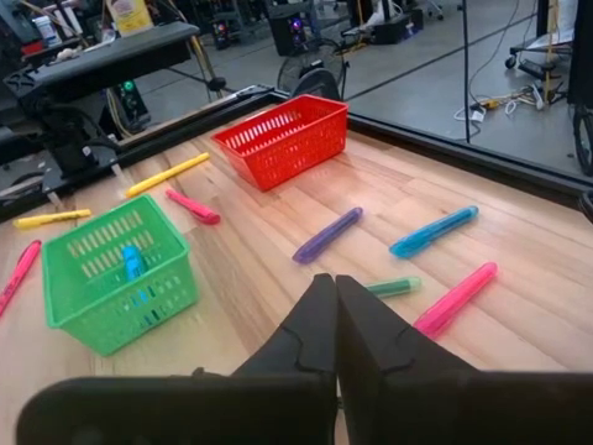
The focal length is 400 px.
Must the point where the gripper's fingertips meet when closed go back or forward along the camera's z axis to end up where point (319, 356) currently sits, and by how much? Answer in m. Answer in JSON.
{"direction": "back", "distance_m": 0.047}

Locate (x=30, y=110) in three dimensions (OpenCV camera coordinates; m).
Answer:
(-0.397, -0.167, 0.588)

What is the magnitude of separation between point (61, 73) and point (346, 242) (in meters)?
0.793

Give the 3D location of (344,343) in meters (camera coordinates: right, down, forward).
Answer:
(0.010, 0.025, 0.082)

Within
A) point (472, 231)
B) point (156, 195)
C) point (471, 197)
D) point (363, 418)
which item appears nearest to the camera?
point (363, 418)

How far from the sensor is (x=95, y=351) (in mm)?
330

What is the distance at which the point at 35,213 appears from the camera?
24.74 inches

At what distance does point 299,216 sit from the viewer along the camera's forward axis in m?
0.419

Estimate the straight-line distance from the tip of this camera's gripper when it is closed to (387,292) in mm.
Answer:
198

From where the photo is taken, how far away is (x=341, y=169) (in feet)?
1.579

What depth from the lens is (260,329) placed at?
0.993 feet

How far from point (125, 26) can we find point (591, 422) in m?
1.500

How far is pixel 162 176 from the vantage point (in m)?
0.596

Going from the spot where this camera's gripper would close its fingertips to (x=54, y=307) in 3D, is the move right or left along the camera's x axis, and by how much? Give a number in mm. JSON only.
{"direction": "left", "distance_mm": 195}

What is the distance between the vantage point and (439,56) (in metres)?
3.732

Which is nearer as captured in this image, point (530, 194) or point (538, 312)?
point (538, 312)

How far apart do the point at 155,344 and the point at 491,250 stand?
27.7 centimetres

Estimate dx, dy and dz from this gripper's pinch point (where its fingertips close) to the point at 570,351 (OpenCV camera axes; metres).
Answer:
(0.148, 0.055, 0.118)

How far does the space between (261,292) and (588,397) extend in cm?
31.1

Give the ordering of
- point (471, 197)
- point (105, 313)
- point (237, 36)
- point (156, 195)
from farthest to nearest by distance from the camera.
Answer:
point (237, 36), point (156, 195), point (471, 197), point (105, 313)

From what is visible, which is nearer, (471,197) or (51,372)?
(51,372)

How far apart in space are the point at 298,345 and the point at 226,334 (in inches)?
10.13

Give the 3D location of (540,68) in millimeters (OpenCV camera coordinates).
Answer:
(1613, -1017, 2621)

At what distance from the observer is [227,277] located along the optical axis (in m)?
0.366

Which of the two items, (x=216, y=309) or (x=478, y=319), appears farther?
(x=216, y=309)

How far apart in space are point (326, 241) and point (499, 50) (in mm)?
3777

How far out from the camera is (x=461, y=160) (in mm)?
419
